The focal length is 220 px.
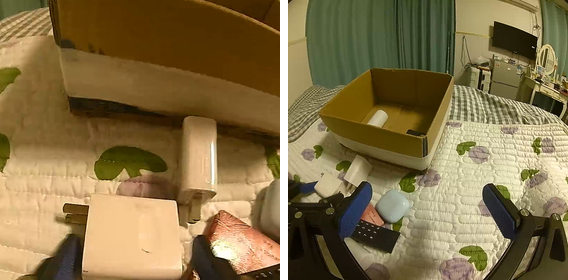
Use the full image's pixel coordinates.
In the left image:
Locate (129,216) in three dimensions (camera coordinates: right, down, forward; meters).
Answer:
(-0.006, 0.040, 0.108)

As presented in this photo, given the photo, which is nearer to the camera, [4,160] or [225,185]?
[4,160]

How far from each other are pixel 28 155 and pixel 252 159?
184 millimetres

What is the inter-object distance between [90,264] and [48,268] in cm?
2.0

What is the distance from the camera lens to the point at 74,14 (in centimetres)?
9.5

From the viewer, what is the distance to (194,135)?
0.139 metres

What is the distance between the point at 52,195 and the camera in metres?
0.125

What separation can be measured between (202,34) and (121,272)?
0.128 meters

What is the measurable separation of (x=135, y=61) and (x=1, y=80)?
154 millimetres

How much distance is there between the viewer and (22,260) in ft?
0.287

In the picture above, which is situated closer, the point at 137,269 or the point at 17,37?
the point at 137,269

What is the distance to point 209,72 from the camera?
0.123 m

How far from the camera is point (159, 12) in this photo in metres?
0.096

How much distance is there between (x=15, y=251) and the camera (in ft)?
0.294

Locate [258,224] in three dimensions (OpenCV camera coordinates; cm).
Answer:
(9.4, 6.1, 14.1)

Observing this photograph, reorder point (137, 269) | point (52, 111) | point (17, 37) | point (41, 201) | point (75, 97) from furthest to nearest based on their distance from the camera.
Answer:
point (17, 37)
point (52, 111)
point (75, 97)
point (41, 201)
point (137, 269)

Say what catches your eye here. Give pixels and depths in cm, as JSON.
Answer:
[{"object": "cardboard box", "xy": [179, 35], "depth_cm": 10.6}, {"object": "pink case", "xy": [245, 247], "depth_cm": 12.3}, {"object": "square white charger", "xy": [131, 239], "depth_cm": 9.8}]

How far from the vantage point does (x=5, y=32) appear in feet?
0.894
